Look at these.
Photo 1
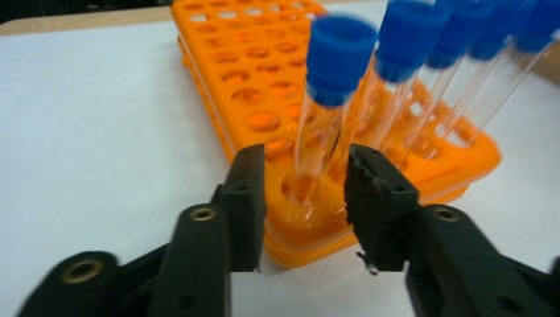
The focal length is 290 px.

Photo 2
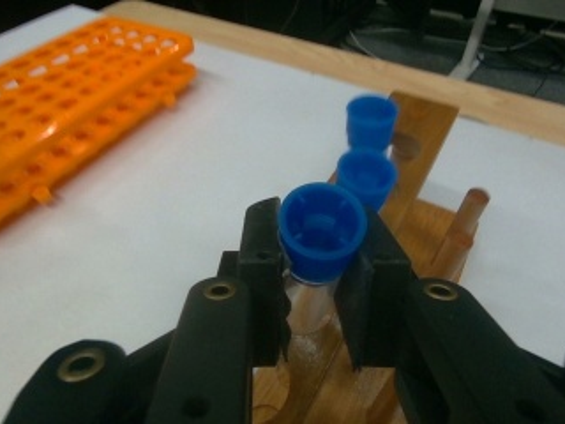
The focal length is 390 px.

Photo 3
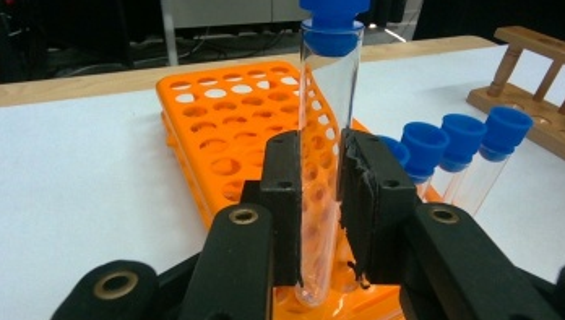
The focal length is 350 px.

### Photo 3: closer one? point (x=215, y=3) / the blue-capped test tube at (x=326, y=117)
The blue-capped test tube at (x=326, y=117)

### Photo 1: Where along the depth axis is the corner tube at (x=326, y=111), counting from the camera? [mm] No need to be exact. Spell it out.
Eighty-three millimetres

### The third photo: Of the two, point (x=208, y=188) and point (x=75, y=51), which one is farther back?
Point (x=75, y=51)

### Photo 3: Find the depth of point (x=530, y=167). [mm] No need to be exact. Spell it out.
Three hundred eight millimetres

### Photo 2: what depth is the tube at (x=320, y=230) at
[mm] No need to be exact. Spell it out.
Ninety millimetres

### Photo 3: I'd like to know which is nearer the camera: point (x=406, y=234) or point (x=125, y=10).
Point (x=406, y=234)

